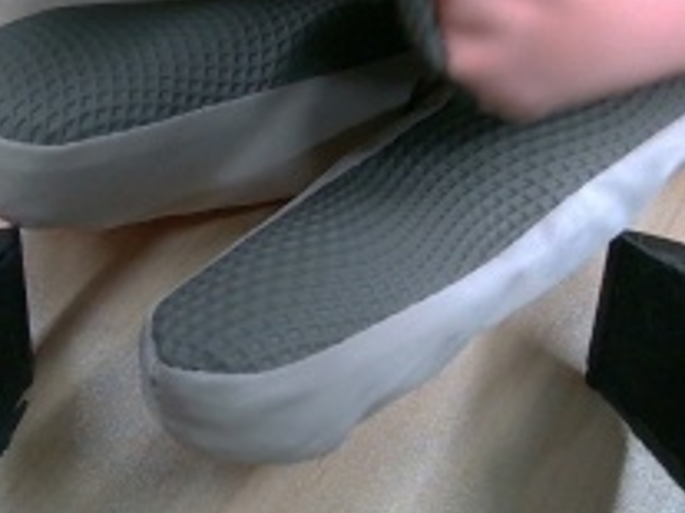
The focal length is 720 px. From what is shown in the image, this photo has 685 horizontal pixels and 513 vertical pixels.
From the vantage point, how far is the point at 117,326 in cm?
10.2

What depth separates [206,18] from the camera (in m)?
0.082

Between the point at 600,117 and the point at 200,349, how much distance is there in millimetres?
56

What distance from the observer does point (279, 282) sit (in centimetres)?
7.3

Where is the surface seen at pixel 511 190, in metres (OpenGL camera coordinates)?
(0.019, 0.008, -0.084)

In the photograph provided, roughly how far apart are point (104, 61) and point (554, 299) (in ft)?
0.244

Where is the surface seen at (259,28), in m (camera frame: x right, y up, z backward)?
(-0.010, 0.027, -0.082)

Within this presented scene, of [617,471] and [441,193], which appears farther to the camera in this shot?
[617,471]

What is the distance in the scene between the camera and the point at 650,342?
84 mm

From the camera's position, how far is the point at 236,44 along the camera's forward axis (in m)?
0.080

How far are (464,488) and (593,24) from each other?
0.198ft

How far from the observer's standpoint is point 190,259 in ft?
0.355

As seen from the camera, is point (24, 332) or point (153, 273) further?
point (153, 273)

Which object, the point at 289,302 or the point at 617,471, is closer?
the point at 289,302

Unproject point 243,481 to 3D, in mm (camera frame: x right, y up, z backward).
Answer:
(-13, -30, -96)

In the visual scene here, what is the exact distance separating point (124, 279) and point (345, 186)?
0.142 feet

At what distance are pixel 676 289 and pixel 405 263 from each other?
0.028 metres

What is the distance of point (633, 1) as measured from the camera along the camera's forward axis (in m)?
0.072

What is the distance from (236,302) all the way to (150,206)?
0.065ft

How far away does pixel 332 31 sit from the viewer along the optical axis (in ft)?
0.277

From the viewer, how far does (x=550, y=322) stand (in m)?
0.112
